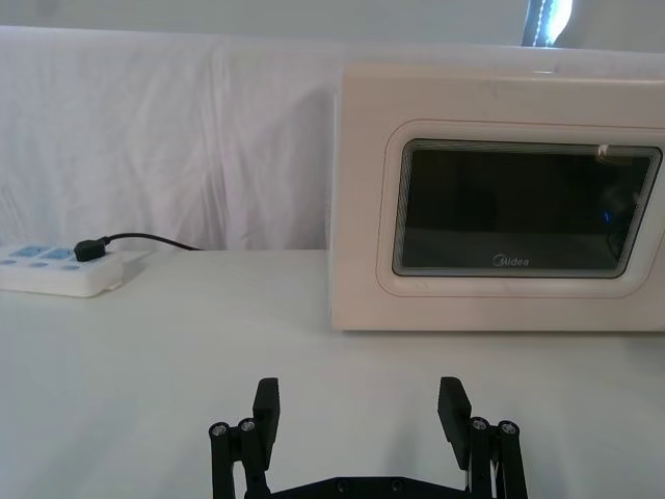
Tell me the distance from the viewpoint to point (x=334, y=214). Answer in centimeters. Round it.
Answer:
36 cm
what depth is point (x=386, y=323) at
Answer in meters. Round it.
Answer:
0.40 m
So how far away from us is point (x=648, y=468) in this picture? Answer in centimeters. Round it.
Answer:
27 cm
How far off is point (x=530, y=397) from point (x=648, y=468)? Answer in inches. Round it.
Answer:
3 in
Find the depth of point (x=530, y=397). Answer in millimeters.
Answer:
333 mm
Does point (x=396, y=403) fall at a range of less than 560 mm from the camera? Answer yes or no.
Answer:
Yes
